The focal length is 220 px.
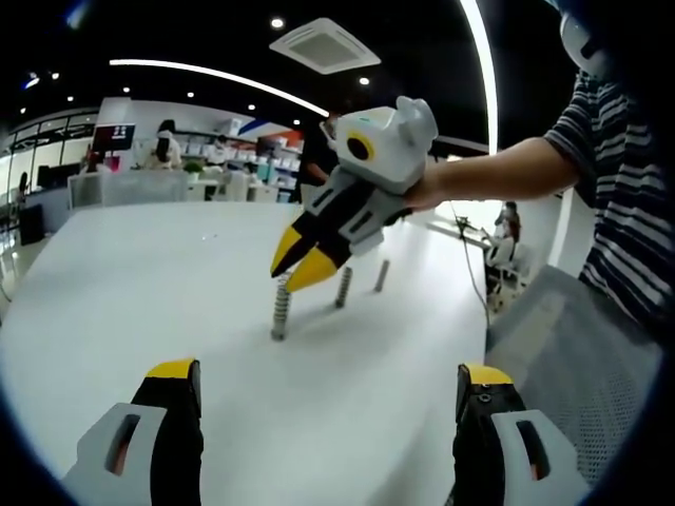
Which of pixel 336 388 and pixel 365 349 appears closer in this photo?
pixel 336 388

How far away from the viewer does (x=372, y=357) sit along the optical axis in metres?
0.223

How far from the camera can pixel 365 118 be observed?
0.152 metres

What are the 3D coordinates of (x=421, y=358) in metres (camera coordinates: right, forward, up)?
(0.105, 0.231, -0.116)

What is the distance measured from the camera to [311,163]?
56.33 inches

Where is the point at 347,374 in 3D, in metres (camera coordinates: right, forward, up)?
(0.014, 0.194, -0.109)

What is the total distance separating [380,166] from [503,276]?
127.65 inches

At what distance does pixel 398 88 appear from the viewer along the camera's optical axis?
2.719 metres

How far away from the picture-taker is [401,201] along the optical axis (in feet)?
0.623

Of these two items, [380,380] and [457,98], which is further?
[457,98]

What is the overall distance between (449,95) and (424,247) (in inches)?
128.12

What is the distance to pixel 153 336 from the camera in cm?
16.2

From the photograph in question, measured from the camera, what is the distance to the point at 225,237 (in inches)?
19.83

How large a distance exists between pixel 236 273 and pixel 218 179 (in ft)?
8.983

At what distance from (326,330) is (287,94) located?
448.0cm

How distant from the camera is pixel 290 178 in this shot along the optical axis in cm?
460.8
